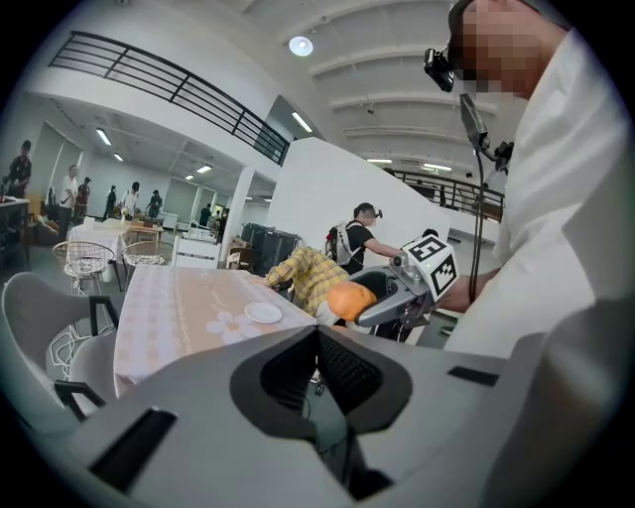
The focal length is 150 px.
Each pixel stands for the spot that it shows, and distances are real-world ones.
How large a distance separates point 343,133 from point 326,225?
18.021 feet

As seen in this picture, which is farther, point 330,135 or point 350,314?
point 330,135

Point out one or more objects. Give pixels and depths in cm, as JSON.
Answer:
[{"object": "plate", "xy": [263, 313], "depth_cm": 58.0}, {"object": "roll", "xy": [349, 301], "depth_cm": 20.4}]

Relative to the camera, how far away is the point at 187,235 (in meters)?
2.55

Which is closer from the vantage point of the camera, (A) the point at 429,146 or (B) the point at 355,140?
(A) the point at 429,146

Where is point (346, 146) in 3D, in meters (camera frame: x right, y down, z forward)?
(1.340, -4.864, 5.863)

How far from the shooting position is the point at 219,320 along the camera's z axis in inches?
17.19

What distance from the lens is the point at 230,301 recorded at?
58.9 centimetres

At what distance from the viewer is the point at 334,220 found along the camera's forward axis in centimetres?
277.9

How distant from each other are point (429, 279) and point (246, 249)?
257.7 centimetres

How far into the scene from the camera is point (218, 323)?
42.2cm

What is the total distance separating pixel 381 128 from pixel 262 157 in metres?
4.85

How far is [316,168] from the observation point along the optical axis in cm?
313.3

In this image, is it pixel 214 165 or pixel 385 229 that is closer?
pixel 385 229

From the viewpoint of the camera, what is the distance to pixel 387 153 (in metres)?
5.58

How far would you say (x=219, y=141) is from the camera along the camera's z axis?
2.30 m

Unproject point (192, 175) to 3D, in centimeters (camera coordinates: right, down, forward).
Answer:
(-464.4, -294.3, 426.3)

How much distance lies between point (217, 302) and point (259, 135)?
13.234 feet
